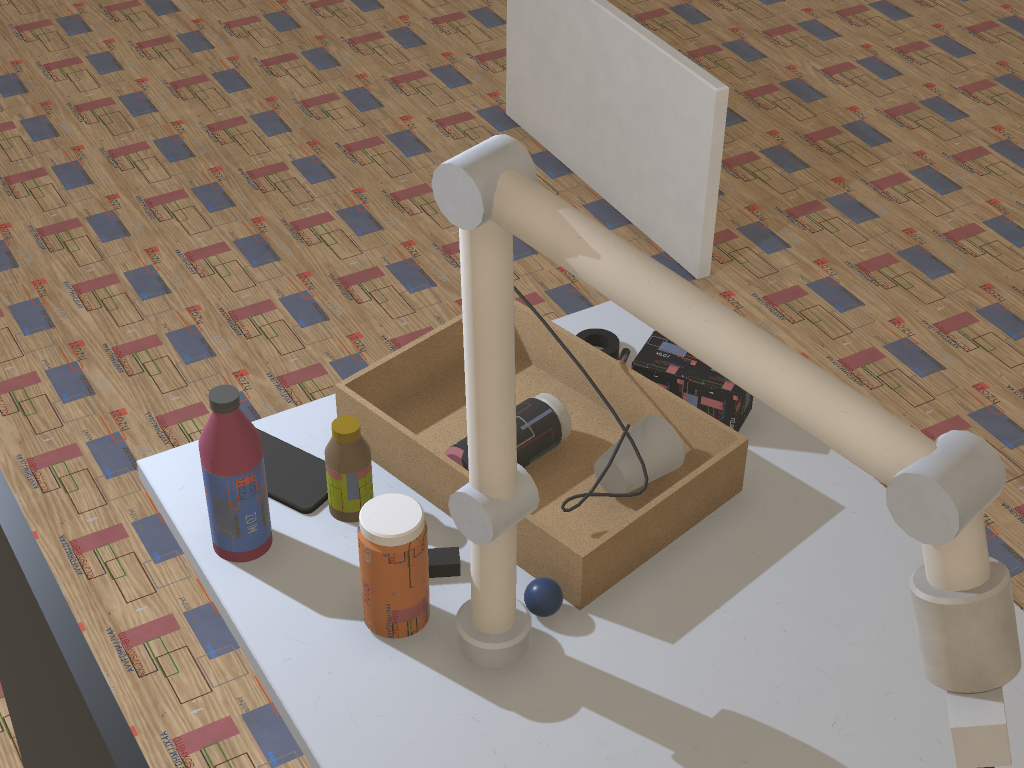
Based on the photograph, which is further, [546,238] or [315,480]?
[315,480]

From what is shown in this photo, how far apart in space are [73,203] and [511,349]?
2577 millimetres

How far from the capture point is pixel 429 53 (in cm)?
432.1

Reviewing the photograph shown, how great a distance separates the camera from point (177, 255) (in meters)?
3.563

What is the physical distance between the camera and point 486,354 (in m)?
1.371

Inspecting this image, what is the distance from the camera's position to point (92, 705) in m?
1.198

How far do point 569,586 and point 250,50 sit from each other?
9.802 feet

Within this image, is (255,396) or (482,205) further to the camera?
(255,396)

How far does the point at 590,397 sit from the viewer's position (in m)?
1.910

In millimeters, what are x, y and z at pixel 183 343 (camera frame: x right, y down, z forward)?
(-668, -82, 3314)

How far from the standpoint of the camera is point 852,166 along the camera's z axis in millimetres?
3887

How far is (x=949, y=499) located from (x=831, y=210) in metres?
2.726

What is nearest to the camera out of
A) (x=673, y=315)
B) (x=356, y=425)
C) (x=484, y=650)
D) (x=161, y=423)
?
(x=673, y=315)

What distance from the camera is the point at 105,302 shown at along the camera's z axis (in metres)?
3.423

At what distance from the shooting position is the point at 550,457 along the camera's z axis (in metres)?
1.832

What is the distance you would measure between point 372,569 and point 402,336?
1.804 meters

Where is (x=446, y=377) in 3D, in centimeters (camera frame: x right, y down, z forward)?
(-7.8, -0.8, 194.4)
